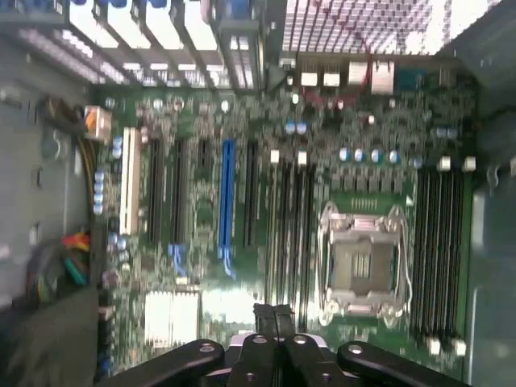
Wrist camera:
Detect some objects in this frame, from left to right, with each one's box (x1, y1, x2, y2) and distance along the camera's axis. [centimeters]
1. multicolored wire bundle: [27, 232, 89, 303]; 22.2 cm
2. green motherboard: [95, 78, 476, 378]; 26.8 cm
3. white expansion slot: [119, 127, 141, 235]; 25.9 cm
4. black memory slot: [148, 139, 164, 244]; 26.6 cm
5. blue expansion slot: [168, 244, 186, 277]; 25.8 cm
6. black memory slot: [170, 139, 188, 244]; 27.0 cm
7. blue expansion slot: [218, 139, 235, 278]; 26.7 cm
8. black memory slot: [243, 140, 258, 248]; 27.0 cm
9. black memory slot: [264, 164, 284, 304]; 27.0 cm
10. black memory slot: [276, 164, 291, 304]; 26.9 cm
11. black memory slot: [287, 166, 307, 303]; 26.9 cm
12. black memory slot: [298, 167, 315, 332]; 26.8 cm
13. metal CPU socket: [319, 206, 410, 327]; 26.6 cm
14. black memory slot: [410, 170, 427, 334]; 26.5 cm
15. black memory slot: [426, 171, 442, 335]; 26.4 cm
16. black memory slot: [435, 173, 453, 338]; 26.4 cm
17. black memory slot: [447, 171, 464, 335]; 26.3 cm

